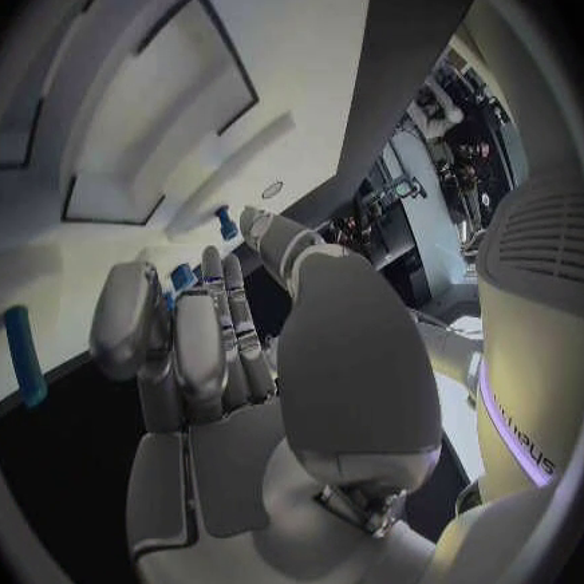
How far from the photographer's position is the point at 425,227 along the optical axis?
7.858 feet

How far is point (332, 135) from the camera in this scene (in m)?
0.138

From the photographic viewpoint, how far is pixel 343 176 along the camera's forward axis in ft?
0.896

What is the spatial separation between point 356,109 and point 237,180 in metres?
0.109

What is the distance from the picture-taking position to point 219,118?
4.7 cm

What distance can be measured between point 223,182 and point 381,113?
16.7cm

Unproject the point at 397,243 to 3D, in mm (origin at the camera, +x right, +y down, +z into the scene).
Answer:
(835, -311, 1278)

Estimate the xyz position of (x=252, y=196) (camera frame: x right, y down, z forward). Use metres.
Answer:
(-0.034, -0.068, 0.148)

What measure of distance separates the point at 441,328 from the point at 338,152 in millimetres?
439

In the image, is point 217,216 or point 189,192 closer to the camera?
point 189,192

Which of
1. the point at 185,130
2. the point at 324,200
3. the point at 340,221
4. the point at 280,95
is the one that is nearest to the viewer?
the point at 185,130

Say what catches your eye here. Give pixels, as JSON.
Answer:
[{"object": "board", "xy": [44, 277]}]

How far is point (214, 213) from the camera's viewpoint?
131 mm

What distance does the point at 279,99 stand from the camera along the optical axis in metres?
0.074

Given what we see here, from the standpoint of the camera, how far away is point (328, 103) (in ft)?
0.313

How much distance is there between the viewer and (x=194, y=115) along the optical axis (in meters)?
0.041

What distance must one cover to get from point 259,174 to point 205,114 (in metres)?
0.085

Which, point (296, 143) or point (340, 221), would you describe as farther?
point (340, 221)
